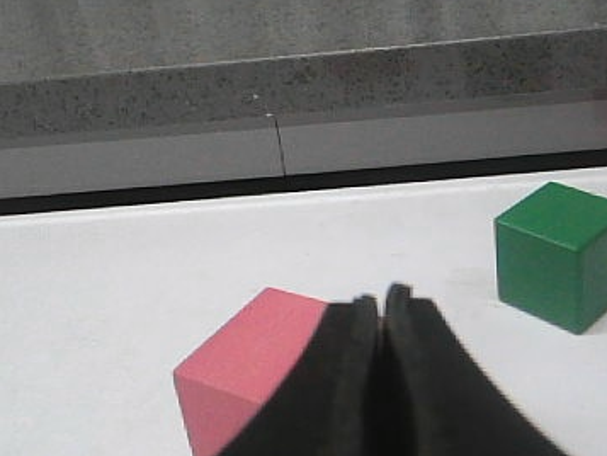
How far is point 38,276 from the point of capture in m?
0.522

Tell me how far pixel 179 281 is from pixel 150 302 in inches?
0.83

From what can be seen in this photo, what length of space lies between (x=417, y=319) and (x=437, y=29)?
0.439 meters

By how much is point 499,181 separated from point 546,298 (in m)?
0.151

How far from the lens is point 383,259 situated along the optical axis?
481 mm

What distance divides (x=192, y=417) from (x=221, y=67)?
0.849ft

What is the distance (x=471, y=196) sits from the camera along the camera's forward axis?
525 mm

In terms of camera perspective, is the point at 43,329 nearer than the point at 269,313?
No

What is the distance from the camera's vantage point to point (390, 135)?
0.548 metres

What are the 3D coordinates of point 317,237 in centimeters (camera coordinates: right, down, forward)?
(0.8, 0.6, 51.2)

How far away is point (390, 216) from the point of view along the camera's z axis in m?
0.520

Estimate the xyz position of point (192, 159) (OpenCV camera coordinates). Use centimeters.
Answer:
(-7.4, -4.7, 57.0)

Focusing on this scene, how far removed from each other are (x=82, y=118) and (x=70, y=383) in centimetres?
19.4

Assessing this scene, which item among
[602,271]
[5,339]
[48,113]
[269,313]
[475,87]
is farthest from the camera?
[48,113]

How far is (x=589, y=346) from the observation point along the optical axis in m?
0.390

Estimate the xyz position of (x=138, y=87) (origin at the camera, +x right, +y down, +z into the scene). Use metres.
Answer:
(-0.104, -0.089, 0.537)

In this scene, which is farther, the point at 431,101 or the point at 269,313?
the point at 431,101

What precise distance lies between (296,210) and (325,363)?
44.3cm

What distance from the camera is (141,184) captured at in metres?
0.585

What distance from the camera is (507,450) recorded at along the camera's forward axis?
7.9 centimetres

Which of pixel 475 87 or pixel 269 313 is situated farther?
pixel 475 87

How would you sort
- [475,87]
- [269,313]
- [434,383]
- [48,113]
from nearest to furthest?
1. [434,383]
2. [269,313]
3. [475,87]
4. [48,113]

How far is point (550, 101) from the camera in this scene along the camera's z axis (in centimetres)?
51.5
